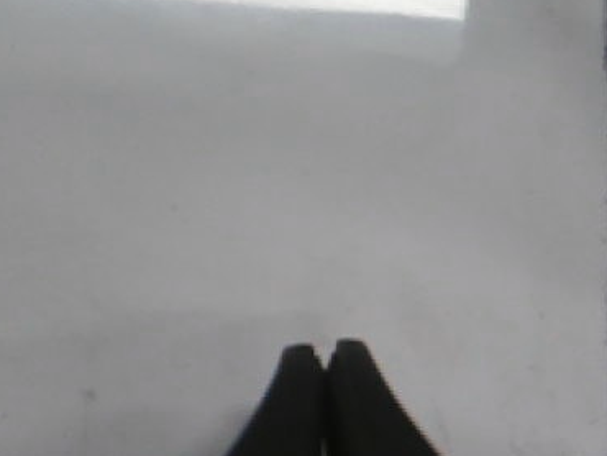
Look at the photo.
Q1. I want the one farther from the camera, the spot at (325, 435) or the whiteboard near (209, 171). Use a full sentence.
A1. Of the spot at (325, 435) and the whiteboard near (209, 171), the more distant from the viewpoint is the whiteboard near (209, 171).

Q2. What's the straight distance from the whiteboard near (209, 171) over to the spot at (561, 97)? Use a full sentence.
A2. The estimated distance from the spot at (561, 97) to the whiteboard near (209, 171) is 83 mm.

Q3. Please tell me the depth of the spot at (402, 373) as seen from the camera. Use a full sentence.
A3. The distance between the lens and the spot at (402, 373) is 163 mm.

